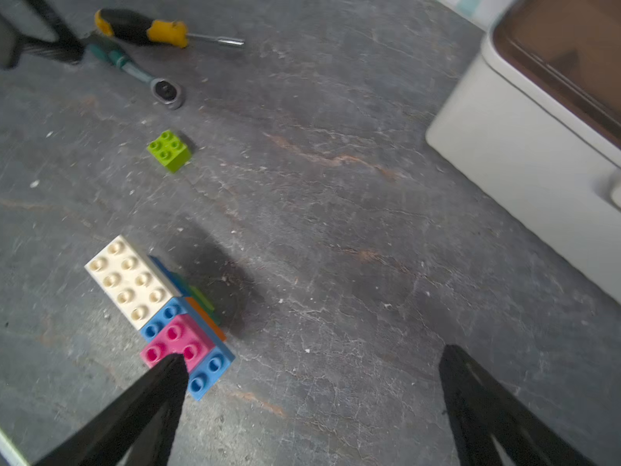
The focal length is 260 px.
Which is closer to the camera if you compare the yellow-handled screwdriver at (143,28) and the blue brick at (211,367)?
The blue brick.
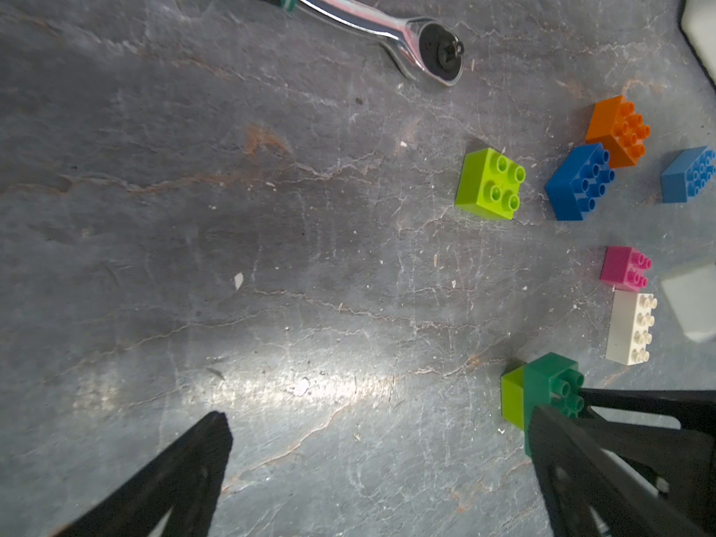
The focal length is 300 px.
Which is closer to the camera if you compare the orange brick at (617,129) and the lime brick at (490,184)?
The lime brick.
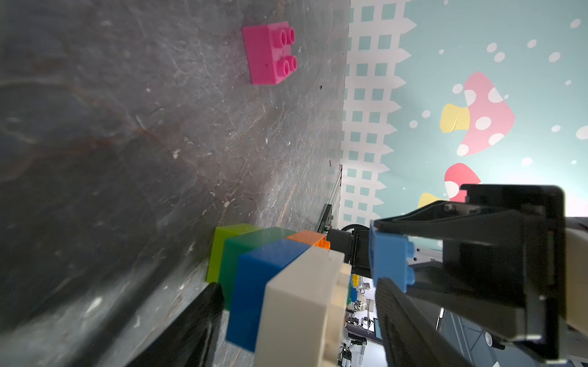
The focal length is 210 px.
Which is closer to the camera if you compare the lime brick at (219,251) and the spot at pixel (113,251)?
The spot at pixel (113,251).
